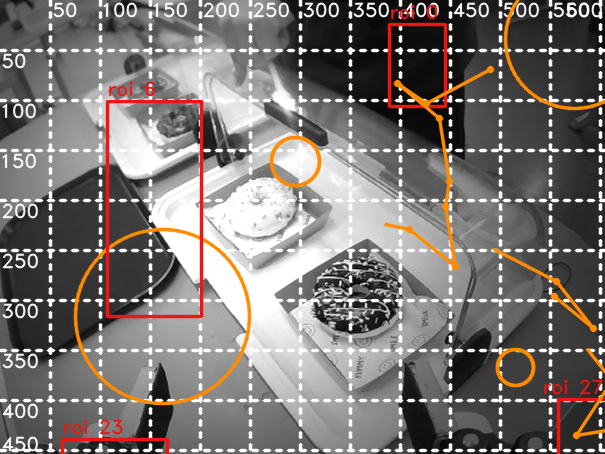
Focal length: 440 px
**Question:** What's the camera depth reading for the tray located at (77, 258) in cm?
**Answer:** 58.3

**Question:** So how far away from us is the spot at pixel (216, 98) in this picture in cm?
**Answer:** 57.2

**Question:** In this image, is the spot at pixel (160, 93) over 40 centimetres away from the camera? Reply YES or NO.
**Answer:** YES

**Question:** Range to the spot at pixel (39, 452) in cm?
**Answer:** 8.0

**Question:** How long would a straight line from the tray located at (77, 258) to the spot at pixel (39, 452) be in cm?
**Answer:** 57.0

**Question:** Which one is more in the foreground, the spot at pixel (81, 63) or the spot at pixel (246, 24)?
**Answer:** spot at pixel (246, 24)

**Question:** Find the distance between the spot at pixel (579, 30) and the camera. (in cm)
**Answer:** 303.0

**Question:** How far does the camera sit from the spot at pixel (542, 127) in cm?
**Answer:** 203.6

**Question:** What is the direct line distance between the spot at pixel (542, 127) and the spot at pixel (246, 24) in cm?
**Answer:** 213.3

